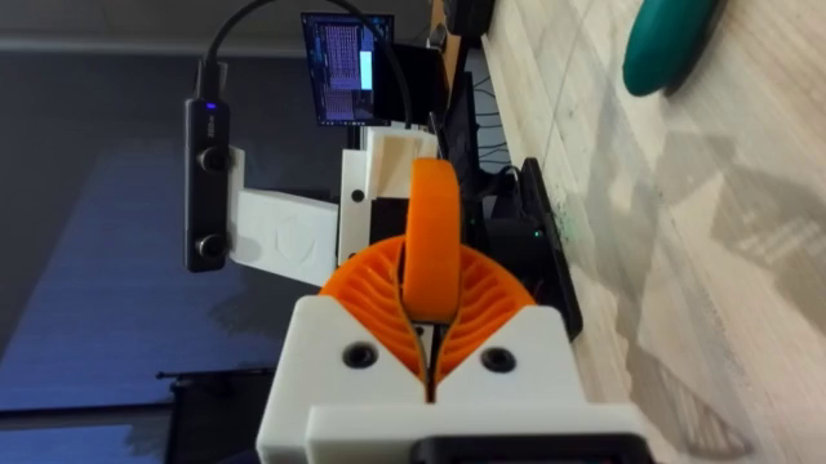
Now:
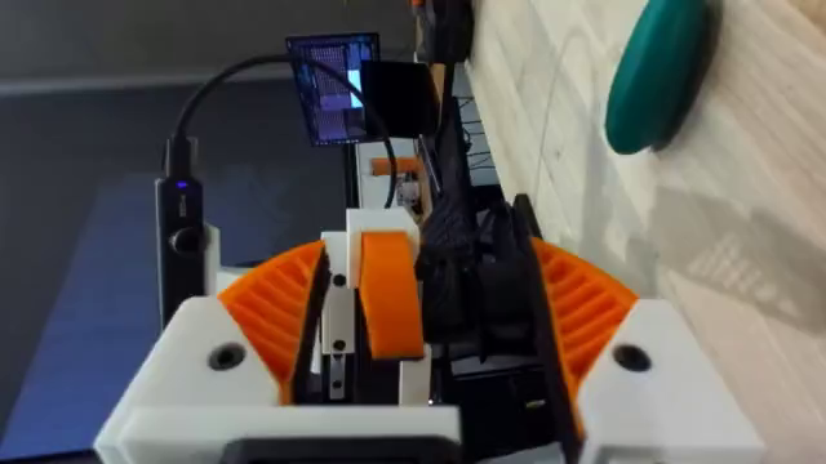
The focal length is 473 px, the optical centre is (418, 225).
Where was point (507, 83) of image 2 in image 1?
[525, 51]
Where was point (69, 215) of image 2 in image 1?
[70, 176]
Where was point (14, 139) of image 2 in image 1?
[20, 96]
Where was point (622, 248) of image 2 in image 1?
[628, 194]
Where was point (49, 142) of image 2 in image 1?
[55, 102]
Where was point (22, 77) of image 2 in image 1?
[32, 36]
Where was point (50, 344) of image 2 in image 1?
[43, 301]
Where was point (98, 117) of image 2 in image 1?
[106, 81]
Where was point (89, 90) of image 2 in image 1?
[98, 54]
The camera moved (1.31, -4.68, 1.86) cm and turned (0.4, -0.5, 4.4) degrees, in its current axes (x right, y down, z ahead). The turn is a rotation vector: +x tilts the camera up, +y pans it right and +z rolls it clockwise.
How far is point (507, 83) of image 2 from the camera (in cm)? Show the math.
Same point in image 1: (525, 51)
Lens distortion: small
Corrected for the turn = (525, 51) rotated by (-0.4, 0.5, -4.4) degrees = (516, 47)
Parallax in y = 47 - 83 = -36 px
Pixels from centre = 47 - 225 = -178 px
Depth = (focal length * move down - pixels from centre * move ahead) / parallax = (473 * (-4.68) - (-178) * 1.86) / (-36) = (-2213.64 - (-331.08)) / (-36) = -1882.56 / (-36) = 52.3 cm
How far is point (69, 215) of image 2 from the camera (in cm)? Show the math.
Same point in image 1: (70, 176)
Lens distortion: small
Corrected for the turn = (70, 176) rotated by (-0.4, 0.5, -4.4) degrees = (74, 206)
Parallax in y = 206 - 215 = -9 px, too small to triangulate
Depth ~ 232.6 cm
